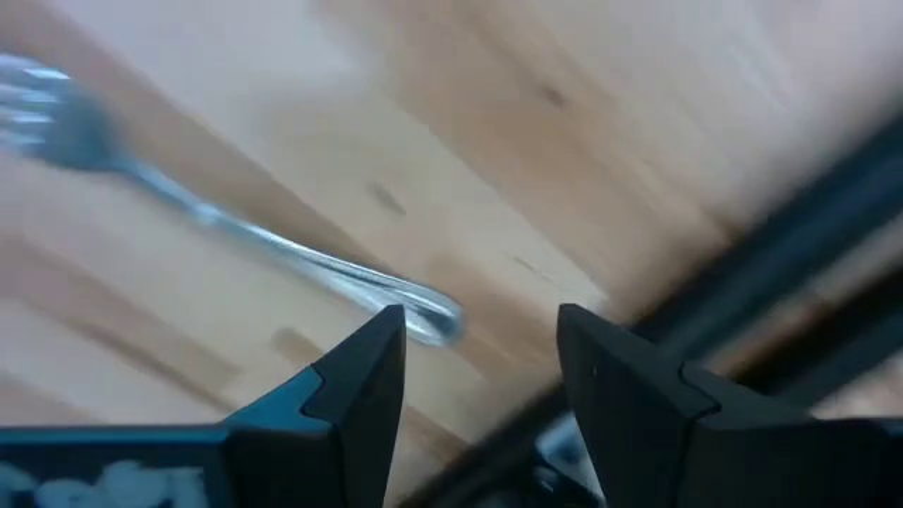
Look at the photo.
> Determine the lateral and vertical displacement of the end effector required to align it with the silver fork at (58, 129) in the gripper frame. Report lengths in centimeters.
Move 13 centimeters to the left and 4 centimeters up.
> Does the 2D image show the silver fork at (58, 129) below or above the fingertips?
In the 2D image, the silver fork at (58, 129) is above the fingertips.
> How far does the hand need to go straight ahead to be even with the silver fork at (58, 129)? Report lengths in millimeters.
Roughly 43 millimeters ahead of the tips.
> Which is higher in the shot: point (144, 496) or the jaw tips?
The jaw tips are higher in the shot.
